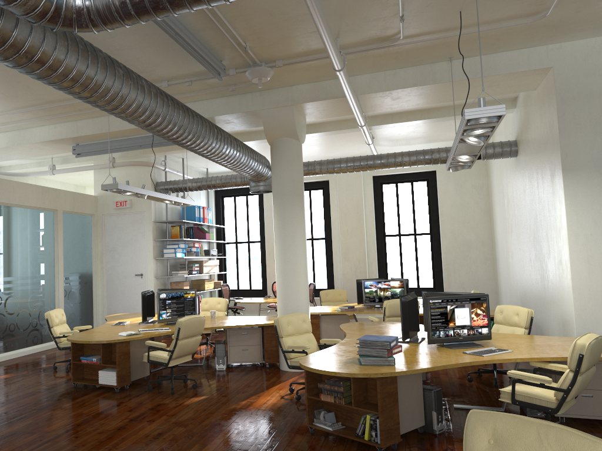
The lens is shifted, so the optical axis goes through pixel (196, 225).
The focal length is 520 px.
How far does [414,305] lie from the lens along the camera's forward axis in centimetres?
626

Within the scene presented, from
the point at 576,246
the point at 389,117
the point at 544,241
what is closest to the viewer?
the point at 576,246

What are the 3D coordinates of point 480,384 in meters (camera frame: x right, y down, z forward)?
(3.77, 2.13, 6.94)

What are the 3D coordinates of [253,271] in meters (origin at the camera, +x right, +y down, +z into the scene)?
(2.30, 1.86, 21.31)

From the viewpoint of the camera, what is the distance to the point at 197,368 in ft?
28.3

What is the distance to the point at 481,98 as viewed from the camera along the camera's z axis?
14.6 feet

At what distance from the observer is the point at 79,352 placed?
25.1 ft

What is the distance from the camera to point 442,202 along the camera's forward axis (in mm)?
13474

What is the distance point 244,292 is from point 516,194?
25.9ft

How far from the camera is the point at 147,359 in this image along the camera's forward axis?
7.17 metres

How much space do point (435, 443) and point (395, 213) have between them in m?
17.4

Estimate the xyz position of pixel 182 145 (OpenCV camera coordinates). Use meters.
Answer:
(-0.19, -1.08, 7.08)

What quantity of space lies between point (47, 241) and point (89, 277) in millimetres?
1796

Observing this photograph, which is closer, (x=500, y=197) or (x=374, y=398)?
(x=374, y=398)

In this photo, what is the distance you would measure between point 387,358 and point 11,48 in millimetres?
4148

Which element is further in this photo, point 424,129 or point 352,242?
point 352,242

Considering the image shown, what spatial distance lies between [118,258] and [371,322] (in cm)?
677

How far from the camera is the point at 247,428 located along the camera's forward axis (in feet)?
17.9

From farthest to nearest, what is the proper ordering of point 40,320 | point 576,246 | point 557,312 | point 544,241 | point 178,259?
point 178,259 > point 40,320 > point 544,241 > point 557,312 > point 576,246

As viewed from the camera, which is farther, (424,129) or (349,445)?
(424,129)

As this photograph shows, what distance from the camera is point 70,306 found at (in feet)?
39.5

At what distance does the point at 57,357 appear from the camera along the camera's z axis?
32.9ft

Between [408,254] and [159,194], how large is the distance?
15.1 m
